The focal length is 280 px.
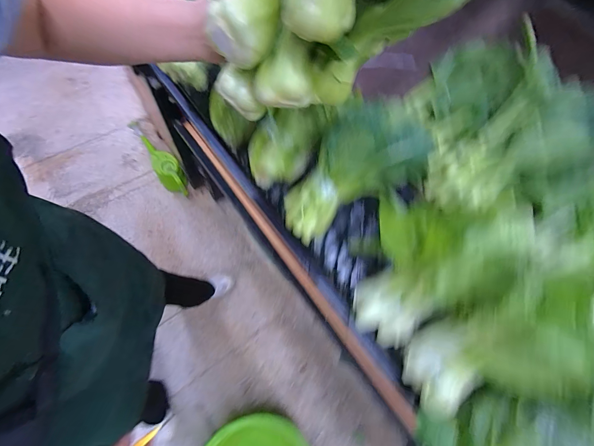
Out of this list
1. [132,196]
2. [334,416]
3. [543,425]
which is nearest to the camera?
[543,425]

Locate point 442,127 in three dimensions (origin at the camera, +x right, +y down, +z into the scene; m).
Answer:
(0.253, -0.165, 0.483)

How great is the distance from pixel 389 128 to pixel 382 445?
1.19m

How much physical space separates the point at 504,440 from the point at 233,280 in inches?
44.01

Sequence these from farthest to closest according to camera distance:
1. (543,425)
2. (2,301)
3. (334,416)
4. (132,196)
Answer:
(132,196)
(334,416)
(543,425)
(2,301)

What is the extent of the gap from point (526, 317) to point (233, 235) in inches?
49.38

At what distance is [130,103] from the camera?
1.75 metres

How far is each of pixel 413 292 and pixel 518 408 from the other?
171mm

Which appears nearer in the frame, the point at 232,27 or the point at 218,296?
the point at 232,27

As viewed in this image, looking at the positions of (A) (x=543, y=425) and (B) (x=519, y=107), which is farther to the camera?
(B) (x=519, y=107)

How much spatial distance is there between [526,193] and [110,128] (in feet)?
6.37

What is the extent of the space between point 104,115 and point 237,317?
57.85 inches

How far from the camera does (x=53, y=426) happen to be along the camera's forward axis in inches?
12.98

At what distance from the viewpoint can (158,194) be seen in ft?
4.79

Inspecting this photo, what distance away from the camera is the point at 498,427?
336 mm

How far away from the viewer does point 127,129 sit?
1.62 metres

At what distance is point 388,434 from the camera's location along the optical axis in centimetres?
106.7

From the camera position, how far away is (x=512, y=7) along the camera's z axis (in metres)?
0.55

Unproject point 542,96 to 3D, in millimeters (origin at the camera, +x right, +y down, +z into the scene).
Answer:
(371, -190, 422)

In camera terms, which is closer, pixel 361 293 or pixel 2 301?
pixel 2 301

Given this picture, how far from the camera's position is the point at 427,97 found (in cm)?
49.6

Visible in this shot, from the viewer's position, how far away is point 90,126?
5.304 ft

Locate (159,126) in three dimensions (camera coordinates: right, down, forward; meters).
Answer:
(-0.773, -0.544, 1.565)
